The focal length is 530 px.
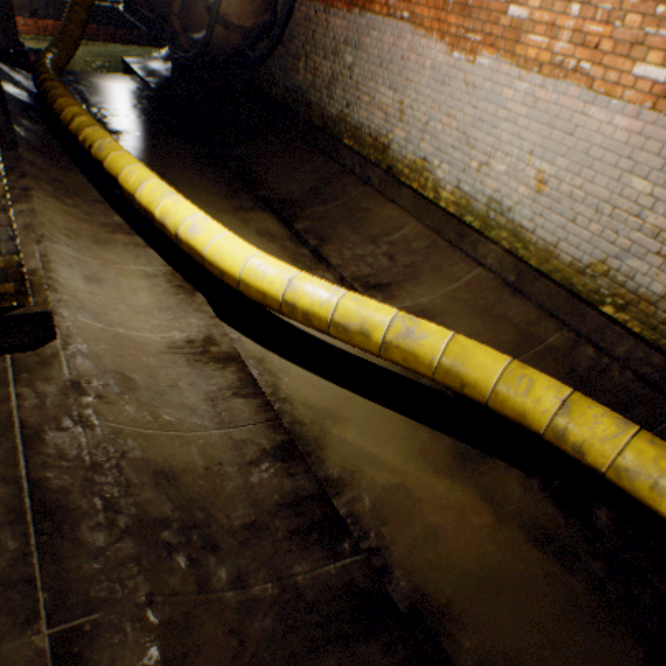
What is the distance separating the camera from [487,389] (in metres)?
3.92

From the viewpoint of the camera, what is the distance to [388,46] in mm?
7299

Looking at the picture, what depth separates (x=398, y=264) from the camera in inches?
252

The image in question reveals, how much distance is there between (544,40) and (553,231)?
1.68 metres

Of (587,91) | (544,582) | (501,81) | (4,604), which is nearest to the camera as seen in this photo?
(4,604)

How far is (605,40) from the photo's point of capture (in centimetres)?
473

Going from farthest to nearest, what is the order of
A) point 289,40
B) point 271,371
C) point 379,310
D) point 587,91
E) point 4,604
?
point 289,40, point 587,91, point 271,371, point 379,310, point 4,604

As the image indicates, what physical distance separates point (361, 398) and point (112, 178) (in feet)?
13.3

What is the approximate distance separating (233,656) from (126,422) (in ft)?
5.37

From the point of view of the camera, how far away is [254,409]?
13.0 feet

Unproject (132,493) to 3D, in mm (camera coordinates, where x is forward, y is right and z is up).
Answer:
(2778, -1097, -885)

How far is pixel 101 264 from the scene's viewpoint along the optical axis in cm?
520

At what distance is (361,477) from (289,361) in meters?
1.44

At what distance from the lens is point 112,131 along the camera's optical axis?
382 inches

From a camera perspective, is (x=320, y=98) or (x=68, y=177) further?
(x=320, y=98)

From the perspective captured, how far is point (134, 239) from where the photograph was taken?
6.00m

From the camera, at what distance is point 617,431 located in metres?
3.47

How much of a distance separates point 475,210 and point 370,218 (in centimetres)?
150

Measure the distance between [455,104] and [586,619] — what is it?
5.42 m

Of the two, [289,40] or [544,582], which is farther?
[289,40]

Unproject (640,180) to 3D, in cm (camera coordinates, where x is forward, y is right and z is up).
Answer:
(459, 253, 122)

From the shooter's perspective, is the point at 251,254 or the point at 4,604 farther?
the point at 251,254

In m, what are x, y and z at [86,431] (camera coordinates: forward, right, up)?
(3.05, -1.46, -0.59)
